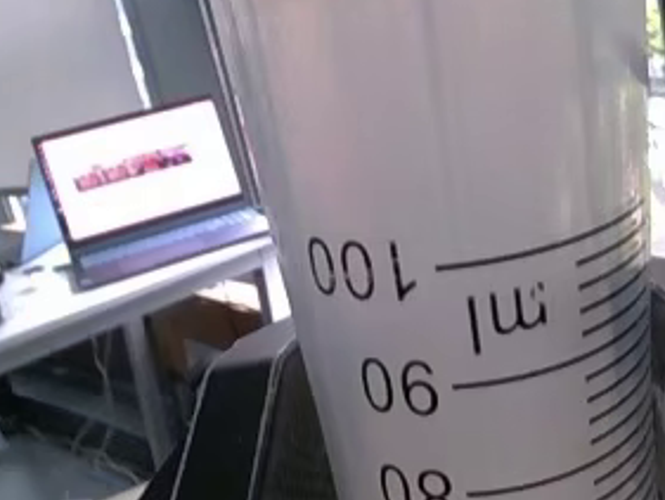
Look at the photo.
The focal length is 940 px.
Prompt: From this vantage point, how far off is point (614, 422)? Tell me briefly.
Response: Point (614, 422) sits about 0.076 m away.

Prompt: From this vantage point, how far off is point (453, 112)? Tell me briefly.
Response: Point (453, 112) sits about 0.067 m away.

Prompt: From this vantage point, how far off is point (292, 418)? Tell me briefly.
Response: Point (292, 418) sits about 0.076 m away.

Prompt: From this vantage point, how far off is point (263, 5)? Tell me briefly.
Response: Point (263, 5) sits about 0.069 m away.

